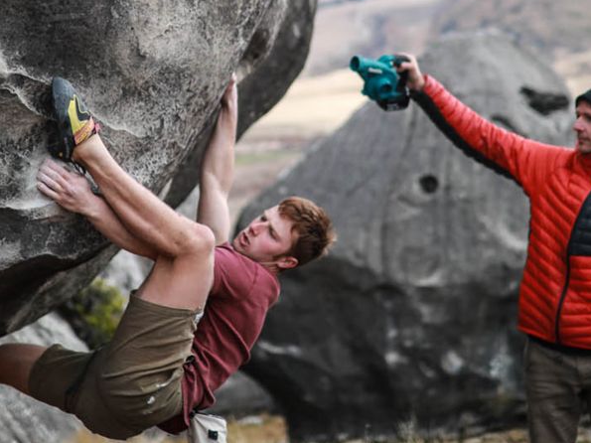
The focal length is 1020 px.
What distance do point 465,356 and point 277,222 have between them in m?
6.36

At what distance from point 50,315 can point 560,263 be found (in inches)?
230

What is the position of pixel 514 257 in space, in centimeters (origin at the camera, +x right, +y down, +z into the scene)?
(221, 37, 1043)

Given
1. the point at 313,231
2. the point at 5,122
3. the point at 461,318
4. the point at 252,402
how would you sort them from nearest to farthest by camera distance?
the point at 5,122
the point at 313,231
the point at 461,318
the point at 252,402

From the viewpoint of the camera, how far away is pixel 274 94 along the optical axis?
6.35 metres

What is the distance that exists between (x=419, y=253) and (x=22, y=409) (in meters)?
4.28

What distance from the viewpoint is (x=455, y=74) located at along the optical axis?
37.5 feet

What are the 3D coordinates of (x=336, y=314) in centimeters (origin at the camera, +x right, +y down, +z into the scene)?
(43, 97, 1069)

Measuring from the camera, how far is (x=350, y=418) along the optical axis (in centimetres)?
1083

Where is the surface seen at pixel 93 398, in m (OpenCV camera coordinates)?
(-0.81, 0.71, 4.05)

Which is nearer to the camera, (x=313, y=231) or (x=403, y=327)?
(x=313, y=231)

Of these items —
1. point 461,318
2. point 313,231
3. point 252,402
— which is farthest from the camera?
point 252,402

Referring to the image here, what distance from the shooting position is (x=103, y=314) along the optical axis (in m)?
10.2

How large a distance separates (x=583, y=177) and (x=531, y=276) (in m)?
0.57

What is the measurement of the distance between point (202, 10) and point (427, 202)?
7.07 m

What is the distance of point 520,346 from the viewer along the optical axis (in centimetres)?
1057

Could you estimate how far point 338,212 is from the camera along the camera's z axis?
10.9 m

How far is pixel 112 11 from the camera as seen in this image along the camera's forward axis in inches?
148

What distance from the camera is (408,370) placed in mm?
10551

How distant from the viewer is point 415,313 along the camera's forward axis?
10473mm

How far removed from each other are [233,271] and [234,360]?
41 cm

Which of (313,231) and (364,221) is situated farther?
(364,221)

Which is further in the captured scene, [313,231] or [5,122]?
[313,231]
